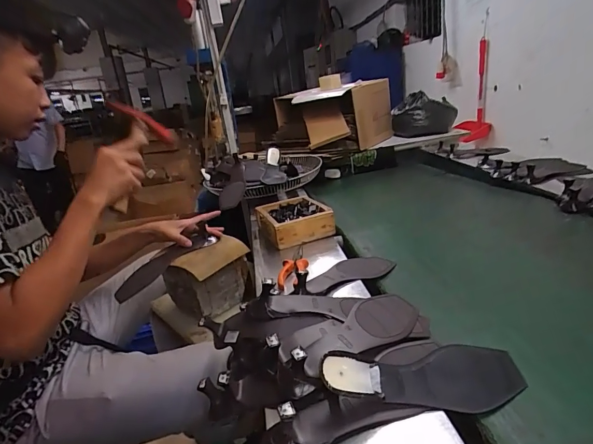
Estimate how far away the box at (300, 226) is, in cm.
98.7
